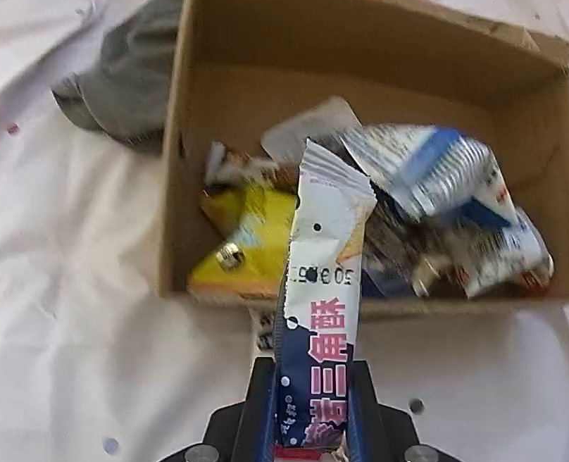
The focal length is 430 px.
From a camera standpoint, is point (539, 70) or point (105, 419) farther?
point (539, 70)

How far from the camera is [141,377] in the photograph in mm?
240

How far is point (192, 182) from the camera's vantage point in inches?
11.64

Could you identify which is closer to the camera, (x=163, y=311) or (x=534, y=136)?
(x=163, y=311)

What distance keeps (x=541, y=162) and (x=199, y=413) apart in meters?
0.31

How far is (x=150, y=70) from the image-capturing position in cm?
33.7

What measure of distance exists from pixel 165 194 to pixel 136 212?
0.12 metres

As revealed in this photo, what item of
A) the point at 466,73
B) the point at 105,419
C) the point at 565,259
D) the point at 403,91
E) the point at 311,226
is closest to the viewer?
the point at 311,226

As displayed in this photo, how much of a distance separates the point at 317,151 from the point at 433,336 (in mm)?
206

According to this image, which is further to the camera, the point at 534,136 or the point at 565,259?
the point at 534,136

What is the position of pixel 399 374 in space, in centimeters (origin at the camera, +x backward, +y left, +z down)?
(-27.3, -7.7, 9.6)

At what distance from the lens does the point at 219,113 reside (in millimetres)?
308

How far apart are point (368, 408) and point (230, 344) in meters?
0.18

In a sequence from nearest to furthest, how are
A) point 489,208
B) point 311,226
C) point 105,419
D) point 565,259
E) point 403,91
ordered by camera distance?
point 311,226 → point 105,419 → point 489,208 → point 565,259 → point 403,91

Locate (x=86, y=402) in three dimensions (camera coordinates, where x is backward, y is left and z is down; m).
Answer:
(-0.223, 0.118, 0.099)

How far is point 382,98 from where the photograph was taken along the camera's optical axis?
337mm

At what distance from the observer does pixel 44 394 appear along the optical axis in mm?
219

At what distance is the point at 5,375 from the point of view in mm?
217

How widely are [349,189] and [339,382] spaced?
5.6cm

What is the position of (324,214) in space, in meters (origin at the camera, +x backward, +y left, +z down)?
(-0.119, -0.011, -0.005)

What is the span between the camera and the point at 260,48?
295 mm

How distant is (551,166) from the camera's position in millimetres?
292

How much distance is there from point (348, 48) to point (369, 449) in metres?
0.28
